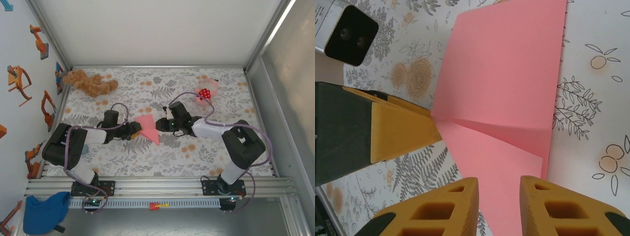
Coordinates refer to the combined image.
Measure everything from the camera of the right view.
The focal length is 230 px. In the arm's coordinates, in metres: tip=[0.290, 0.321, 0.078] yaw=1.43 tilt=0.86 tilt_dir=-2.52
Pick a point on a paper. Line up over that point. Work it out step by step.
Paper: pixel (503, 88)
Spot straight below the gripper: (560, 169)
Error right in the image ≈ -0.041 m
Error up in the image ≈ 0.056 m
Image right, in the arm's axes = (cos(yaw), sin(yaw)) = (cos(1.43), sin(1.43)) = (0.140, 0.990)
Image up, in the arm's axes = (-sin(yaw), cos(yaw)) = (-0.990, 0.140)
Move = error right × image right + error up × image up = -0.041 × (0.140, 0.990) + 0.056 × (-0.990, 0.140) = (-0.061, -0.033) m
New position = tip + move = (0.290, 0.321) + (-0.061, -0.033) = (0.229, 0.288) m
Length of the move = √((-0.061)² + (-0.033)²) = 0.069 m
Lined up before the move (within 0.02 m)? 0.069 ≥ 0.02, so no
